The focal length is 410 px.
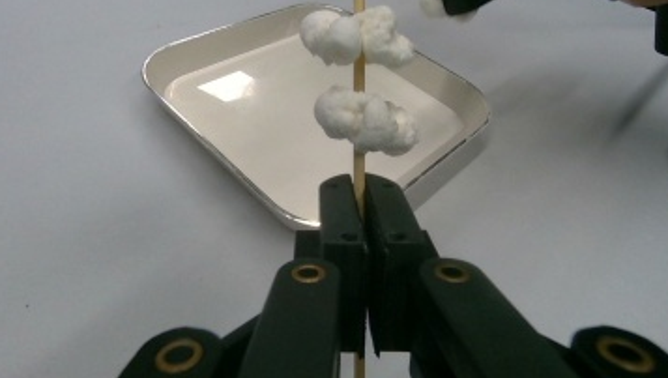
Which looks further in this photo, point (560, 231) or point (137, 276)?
point (560, 231)

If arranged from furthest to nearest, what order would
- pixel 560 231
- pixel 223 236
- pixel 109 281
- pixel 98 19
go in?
1. pixel 98 19
2. pixel 560 231
3. pixel 223 236
4. pixel 109 281

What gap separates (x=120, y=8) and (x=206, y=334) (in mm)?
286

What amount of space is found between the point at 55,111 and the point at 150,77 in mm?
50

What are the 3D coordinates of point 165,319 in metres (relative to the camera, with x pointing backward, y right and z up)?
(-0.141, -0.060, -0.046)

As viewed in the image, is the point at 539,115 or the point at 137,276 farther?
the point at 539,115

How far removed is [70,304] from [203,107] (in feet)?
0.380

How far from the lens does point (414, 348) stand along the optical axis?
7.6 centimetres

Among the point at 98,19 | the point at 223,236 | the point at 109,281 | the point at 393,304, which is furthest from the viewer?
the point at 98,19

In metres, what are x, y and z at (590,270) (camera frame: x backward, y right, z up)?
(-0.188, 0.116, -0.037)

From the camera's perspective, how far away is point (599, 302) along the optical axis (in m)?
0.178

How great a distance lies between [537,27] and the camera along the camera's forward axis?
0.358m

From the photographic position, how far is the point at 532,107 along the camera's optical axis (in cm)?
27.2

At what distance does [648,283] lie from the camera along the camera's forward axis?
7.44 inches

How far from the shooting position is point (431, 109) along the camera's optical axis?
9.70 inches

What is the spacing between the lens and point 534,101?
276 millimetres

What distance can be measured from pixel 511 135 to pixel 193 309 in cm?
20.2

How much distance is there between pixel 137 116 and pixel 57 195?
0.190ft

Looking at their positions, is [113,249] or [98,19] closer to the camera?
[113,249]

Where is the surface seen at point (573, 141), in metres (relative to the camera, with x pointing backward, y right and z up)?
(-0.253, 0.146, 0.029)

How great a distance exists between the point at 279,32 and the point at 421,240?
0.229m

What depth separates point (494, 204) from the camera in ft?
0.677

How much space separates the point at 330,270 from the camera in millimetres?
72
